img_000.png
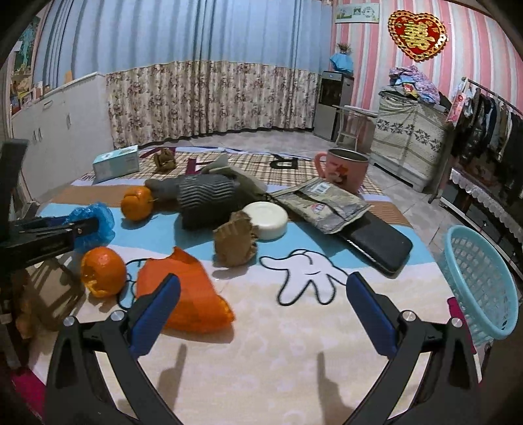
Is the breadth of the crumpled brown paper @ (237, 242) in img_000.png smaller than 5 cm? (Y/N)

Y

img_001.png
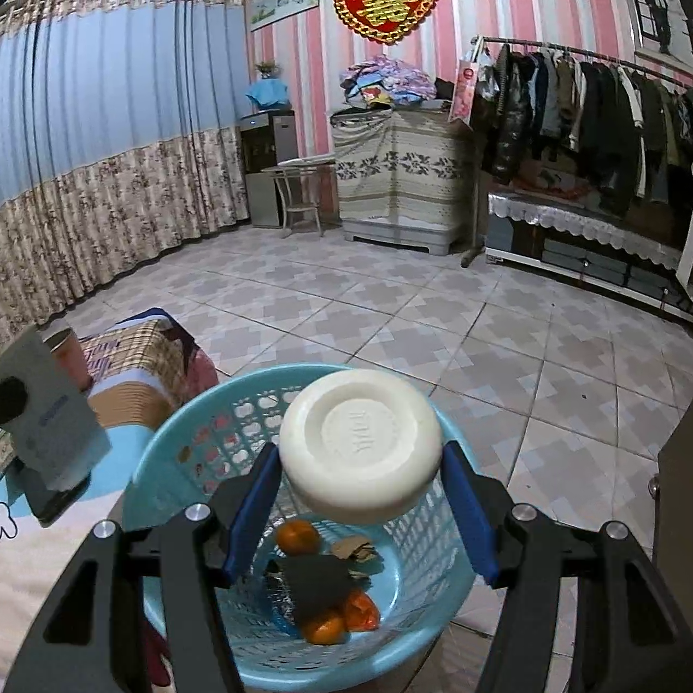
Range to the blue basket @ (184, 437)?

24.4 cm

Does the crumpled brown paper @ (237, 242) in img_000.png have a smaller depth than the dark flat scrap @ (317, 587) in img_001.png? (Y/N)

Y

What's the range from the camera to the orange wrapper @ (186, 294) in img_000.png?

13.3 cm

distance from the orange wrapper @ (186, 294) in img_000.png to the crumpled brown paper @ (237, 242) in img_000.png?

6.9 cm

